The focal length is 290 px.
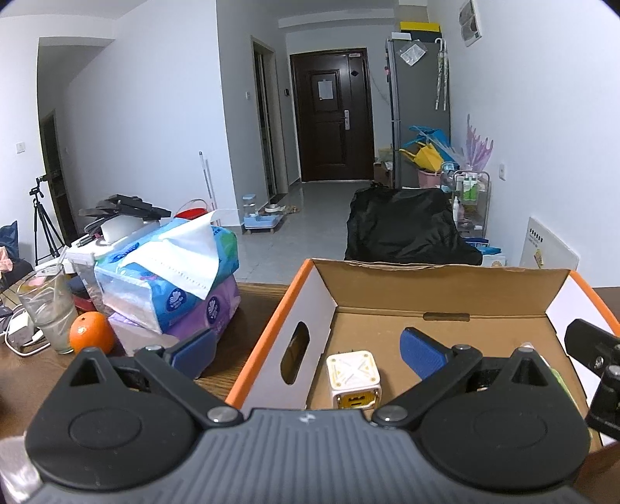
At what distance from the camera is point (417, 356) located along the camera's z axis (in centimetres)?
11.5

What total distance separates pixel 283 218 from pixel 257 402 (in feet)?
9.380

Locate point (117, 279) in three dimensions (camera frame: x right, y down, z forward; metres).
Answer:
(-0.174, 0.019, 0.223)

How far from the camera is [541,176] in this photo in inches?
35.71

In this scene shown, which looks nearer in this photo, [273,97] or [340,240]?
[340,240]

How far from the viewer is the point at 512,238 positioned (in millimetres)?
1235

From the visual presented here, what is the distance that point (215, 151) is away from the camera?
2367 mm

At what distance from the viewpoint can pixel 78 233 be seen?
3.269 m

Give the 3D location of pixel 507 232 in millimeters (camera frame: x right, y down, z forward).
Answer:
(1071, -140, 1296)

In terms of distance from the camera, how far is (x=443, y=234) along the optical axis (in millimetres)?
1206

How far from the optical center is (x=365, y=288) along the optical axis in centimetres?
32.2

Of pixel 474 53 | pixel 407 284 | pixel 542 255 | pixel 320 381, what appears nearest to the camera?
pixel 320 381

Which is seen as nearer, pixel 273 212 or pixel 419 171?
pixel 419 171

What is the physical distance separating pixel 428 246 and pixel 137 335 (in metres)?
1.221

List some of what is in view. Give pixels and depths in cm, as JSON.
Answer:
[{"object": "cardboard box", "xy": [438, 287], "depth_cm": 29.9}]

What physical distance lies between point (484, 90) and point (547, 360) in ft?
6.154

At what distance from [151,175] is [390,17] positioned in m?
3.788

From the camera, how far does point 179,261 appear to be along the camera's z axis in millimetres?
253
